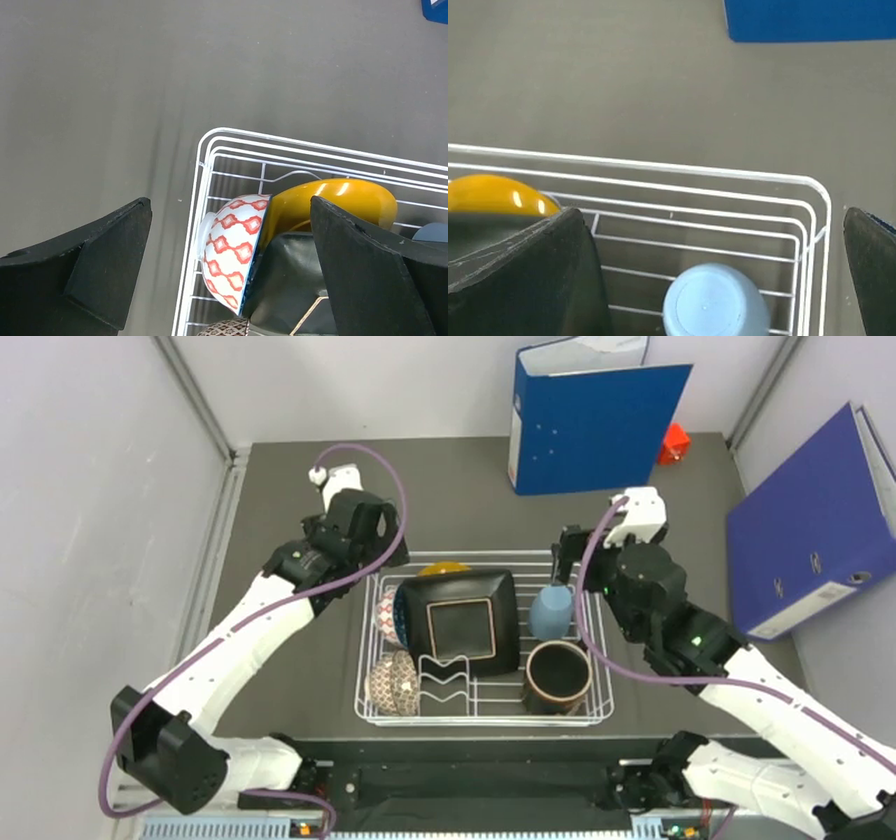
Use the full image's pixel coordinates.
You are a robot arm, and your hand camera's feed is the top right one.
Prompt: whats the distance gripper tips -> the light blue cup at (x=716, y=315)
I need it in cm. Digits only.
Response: 14.0

